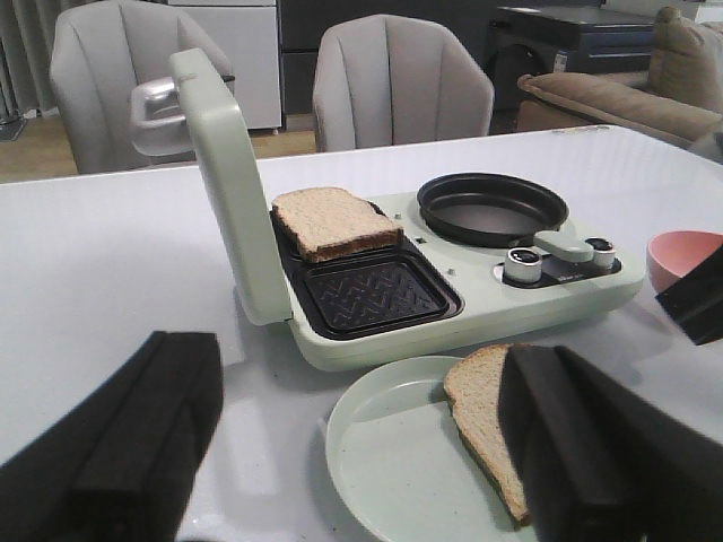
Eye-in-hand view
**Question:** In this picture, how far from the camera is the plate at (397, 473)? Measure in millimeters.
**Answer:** 391 millimeters

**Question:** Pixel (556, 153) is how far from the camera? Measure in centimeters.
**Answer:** 100.8 centimeters

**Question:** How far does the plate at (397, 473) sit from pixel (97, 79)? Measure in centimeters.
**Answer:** 149.7 centimeters

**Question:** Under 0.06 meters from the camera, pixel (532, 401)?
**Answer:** no

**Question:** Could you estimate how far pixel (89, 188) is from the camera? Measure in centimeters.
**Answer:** 82.2 centimeters

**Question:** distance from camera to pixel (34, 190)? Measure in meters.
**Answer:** 0.813 meters

